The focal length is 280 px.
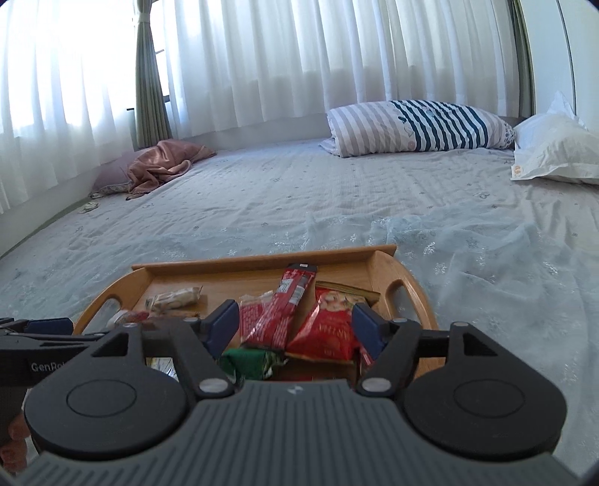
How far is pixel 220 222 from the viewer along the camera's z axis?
0.545 metres

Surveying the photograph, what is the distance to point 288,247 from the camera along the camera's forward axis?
414 millimetres

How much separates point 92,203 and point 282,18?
136.1 centimetres

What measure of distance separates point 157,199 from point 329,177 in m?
0.551

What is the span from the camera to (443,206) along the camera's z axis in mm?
504

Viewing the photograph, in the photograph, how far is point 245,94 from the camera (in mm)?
1439

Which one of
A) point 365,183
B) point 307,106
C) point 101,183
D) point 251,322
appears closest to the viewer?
point 251,322

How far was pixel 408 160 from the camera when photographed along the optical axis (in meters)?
0.870

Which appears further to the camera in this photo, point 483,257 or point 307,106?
point 307,106

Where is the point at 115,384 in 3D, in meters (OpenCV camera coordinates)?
(-0.043, 0.035, 0.049)

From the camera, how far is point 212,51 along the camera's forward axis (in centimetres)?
132.3

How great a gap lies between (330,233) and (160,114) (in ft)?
4.955

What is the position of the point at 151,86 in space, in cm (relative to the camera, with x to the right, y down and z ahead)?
(-86.2, -90.3, 131.1)

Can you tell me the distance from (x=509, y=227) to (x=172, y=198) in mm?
866

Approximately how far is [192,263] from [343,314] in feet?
0.756

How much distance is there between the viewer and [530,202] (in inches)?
18.17

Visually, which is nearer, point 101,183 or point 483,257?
point 483,257

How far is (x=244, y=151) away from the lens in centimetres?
148.1

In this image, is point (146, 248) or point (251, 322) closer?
point (251, 322)

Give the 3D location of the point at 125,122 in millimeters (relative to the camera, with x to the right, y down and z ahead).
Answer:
(-961, -651, 1246)

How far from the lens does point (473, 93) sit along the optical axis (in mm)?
1210

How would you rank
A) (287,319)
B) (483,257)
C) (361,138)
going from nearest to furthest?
(287,319) → (483,257) → (361,138)

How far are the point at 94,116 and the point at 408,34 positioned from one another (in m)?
1.707
